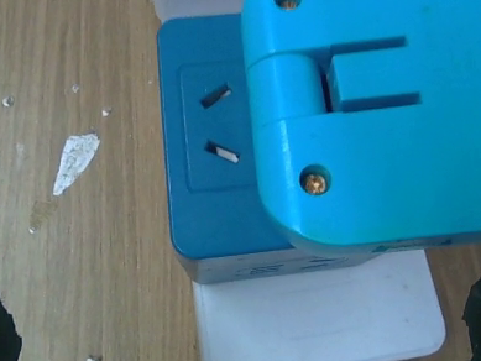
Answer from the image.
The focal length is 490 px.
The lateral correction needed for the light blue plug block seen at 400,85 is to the right.
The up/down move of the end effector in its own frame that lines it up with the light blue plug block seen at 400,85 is 4.2 centimeters up.
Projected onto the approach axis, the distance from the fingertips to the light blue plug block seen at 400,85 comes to 1.7 centimeters.
